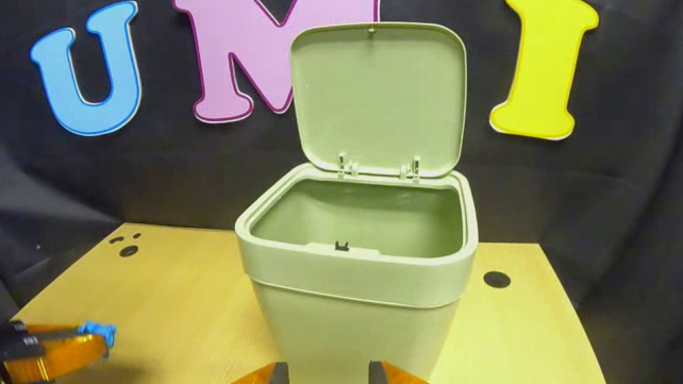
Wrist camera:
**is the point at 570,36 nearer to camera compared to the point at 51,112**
Yes.

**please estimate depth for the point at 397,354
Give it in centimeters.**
Roughly 27 centimeters.

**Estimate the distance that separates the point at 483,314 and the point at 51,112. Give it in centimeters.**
Roughly 101 centimeters.

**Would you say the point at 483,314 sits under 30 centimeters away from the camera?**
No.

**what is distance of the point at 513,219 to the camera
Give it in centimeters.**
Roughly 63 centimeters.

